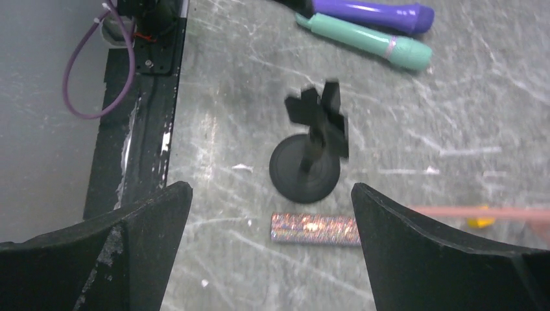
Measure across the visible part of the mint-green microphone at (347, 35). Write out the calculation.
Real size ≈ 23.1 cm
Opposite edges: (296, 21), (429, 59)
Apparent size = √((429 − 296)² + (59 − 21)²) = 138 px
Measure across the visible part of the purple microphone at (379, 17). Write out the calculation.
Real size ≈ 17.6 cm
Opposite edges: (327, 15), (433, 20)
Apparent size = √((433 − 327)² + (20 − 15)²) = 106 px
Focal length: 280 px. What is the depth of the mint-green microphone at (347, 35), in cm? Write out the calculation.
Distance from the camera = focal length × real size ÷ apparent size = 280 × 23.1 ÷ 138 = 46.9 cm
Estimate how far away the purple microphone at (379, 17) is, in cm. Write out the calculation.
Distance from the camera = focal length × real size ÷ apparent size = 280 × 17.6 ÷ 106 = 46.5 cm
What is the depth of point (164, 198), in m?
0.120
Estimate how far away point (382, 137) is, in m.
0.458
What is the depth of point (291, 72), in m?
0.485
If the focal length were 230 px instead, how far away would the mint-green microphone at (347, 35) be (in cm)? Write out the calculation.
Distance from the camera = focal length × real size ÷ apparent size = 230 × 23.1 ÷ 138 = 38.5 cm
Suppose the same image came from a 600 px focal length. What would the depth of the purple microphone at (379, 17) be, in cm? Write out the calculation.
Distance from the camera = focal length × real size ÷ apparent size = 600 × 17.6 ÷ 106 = 99.6 cm
